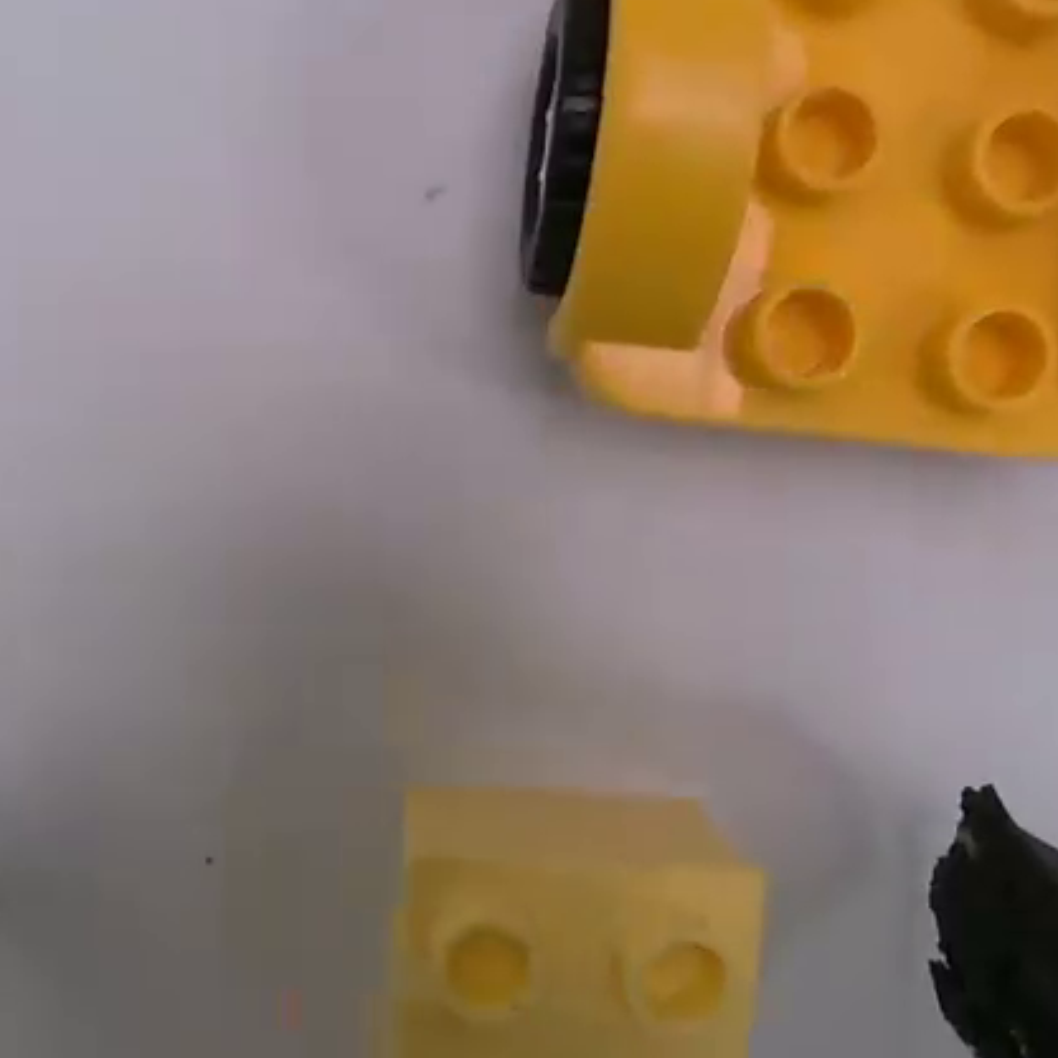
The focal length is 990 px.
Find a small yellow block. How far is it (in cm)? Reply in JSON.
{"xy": [574, 922], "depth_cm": 8.4}
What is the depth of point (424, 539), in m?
0.104
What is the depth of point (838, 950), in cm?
10.7
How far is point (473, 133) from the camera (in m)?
0.102
